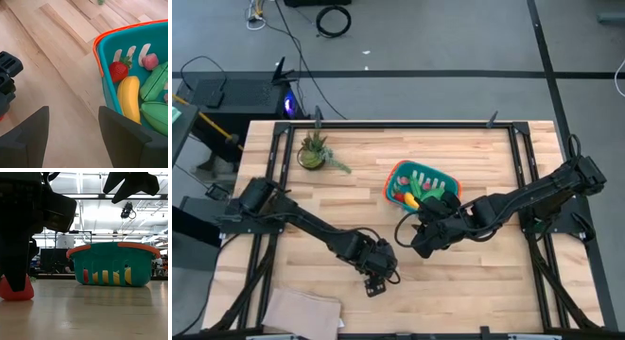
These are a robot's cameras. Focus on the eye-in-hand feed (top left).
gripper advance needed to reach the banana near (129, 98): 0.138 m
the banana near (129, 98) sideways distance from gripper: 0.104 m to the right
